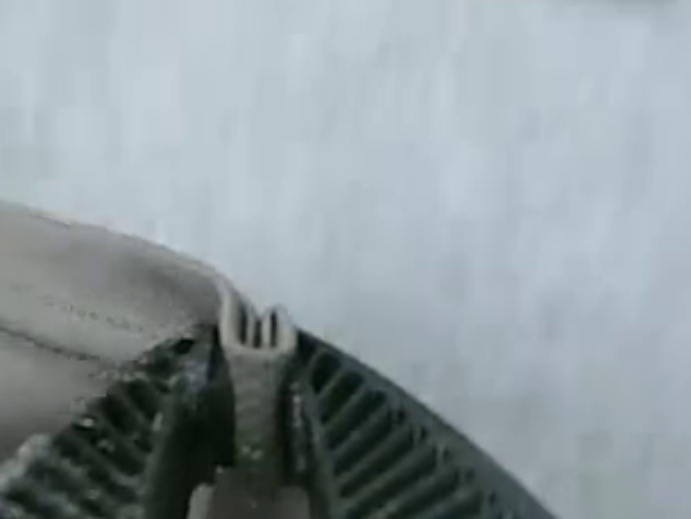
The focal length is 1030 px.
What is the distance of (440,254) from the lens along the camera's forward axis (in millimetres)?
358

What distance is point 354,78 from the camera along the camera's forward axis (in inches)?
15.17

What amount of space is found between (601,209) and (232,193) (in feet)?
0.433

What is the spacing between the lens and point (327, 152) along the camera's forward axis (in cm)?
37.1

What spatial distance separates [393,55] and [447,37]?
0.078ft

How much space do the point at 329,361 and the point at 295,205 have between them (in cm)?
23.7

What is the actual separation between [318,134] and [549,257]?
93 millimetres

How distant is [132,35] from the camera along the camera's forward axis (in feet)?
1.263

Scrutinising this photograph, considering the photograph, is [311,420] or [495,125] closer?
[311,420]

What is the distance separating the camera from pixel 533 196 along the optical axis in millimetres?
371

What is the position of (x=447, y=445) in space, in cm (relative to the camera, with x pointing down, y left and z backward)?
(1.9, -1.1, -10.9)

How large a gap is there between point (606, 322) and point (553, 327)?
0.058 ft

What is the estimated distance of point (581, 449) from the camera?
331mm

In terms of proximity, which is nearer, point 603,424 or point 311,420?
point 311,420

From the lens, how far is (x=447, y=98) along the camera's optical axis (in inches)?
15.16

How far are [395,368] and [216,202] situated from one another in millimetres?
85

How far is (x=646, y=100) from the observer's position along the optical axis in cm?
39.3

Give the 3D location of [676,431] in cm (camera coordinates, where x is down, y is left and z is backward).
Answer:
(5.4, -10.5, -33.4)

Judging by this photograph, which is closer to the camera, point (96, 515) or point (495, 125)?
point (96, 515)

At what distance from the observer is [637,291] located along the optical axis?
0.358 meters

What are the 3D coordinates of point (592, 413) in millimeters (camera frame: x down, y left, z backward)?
(49, -79, -337)
